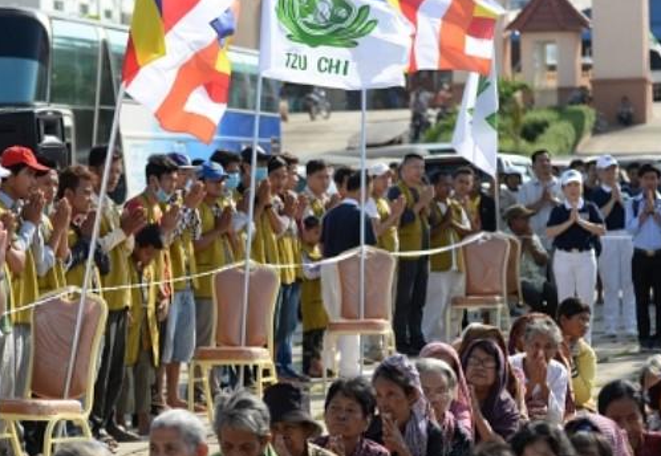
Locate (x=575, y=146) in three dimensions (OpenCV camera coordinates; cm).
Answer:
(528, -176, 4667)

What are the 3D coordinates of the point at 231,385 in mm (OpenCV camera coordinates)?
(-730, 1160, 15915)

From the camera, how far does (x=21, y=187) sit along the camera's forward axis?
12.2 meters

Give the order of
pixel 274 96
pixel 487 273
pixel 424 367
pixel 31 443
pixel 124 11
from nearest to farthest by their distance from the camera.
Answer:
pixel 424 367
pixel 31 443
pixel 487 273
pixel 274 96
pixel 124 11

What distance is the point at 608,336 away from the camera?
2104 cm

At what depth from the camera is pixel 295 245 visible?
17201 mm

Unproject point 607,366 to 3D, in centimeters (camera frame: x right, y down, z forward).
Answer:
(234, 117, 1827)

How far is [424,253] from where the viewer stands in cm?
1862

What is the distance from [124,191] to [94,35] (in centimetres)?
466

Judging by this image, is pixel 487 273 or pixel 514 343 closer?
pixel 514 343

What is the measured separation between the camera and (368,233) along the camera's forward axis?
17.8 metres

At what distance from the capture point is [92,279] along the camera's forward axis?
43.8 feet

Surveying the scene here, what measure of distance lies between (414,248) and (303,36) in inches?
160

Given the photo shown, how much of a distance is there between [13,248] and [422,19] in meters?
6.47

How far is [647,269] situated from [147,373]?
23.1ft

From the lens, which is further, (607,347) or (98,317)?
(607,347)

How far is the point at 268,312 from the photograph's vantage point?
570 inches

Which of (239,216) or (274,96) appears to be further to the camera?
(274,96)

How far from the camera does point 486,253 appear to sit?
18957 millimetres

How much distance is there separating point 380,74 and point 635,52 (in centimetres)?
3437

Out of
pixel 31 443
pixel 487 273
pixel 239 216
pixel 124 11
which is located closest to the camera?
pixel 31 443

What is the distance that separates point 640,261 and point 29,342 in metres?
8.98

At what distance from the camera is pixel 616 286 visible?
2071 cm
